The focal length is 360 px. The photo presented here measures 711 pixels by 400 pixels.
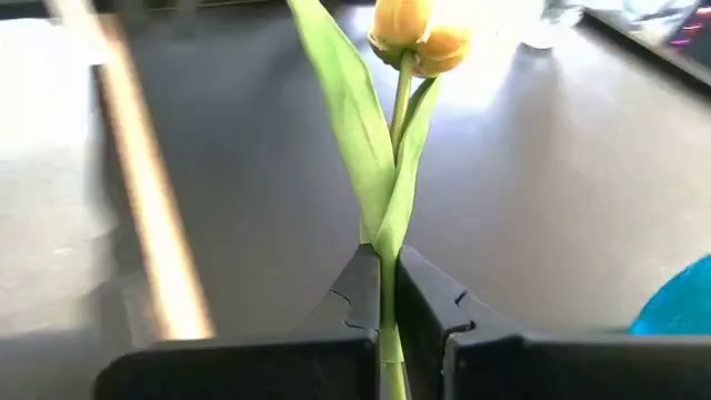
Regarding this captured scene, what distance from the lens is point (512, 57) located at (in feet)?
1.67

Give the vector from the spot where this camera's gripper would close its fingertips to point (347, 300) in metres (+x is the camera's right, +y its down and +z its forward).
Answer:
(-0.013, 0.001, -0.038)

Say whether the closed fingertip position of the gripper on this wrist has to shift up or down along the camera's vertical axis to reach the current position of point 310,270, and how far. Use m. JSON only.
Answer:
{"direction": "down", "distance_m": 0.032}

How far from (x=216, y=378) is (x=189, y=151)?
319 millimetres

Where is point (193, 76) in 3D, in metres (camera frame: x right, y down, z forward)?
(-0.178, -0.133, 0.380)

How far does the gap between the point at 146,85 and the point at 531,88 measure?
45.1cm

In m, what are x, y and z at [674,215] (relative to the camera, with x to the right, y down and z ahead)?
(0.313, 0.013, 0.358)

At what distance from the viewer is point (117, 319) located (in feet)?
0.73

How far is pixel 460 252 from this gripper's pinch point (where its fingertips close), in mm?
198

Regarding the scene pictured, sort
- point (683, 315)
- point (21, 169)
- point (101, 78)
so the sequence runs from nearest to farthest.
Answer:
1. point (683, 315)
2. point (21, 169)
3. point (101, 78)

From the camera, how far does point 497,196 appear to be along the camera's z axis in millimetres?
338

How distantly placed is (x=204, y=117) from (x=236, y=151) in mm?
56

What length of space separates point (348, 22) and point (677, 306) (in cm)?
46.5

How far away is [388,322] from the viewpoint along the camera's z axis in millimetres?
99

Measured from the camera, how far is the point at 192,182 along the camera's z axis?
11.72 inches

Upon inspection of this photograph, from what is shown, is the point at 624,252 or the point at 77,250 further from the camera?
the point at 624,252

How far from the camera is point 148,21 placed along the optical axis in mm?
431

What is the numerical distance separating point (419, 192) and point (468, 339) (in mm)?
273

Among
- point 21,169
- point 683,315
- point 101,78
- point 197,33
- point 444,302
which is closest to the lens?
point 444,302

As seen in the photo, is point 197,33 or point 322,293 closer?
point 322,293

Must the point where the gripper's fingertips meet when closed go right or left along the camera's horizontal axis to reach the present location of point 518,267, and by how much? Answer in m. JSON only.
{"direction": "right", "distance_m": 0.116}

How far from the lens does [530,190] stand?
349mm

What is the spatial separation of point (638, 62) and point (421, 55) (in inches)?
25.13

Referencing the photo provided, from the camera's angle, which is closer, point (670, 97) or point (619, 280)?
point (619, 280)

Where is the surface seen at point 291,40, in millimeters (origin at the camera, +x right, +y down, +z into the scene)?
(-87, -200, 448)

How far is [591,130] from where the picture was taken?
0.43 m

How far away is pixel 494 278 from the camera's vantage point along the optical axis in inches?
11.14
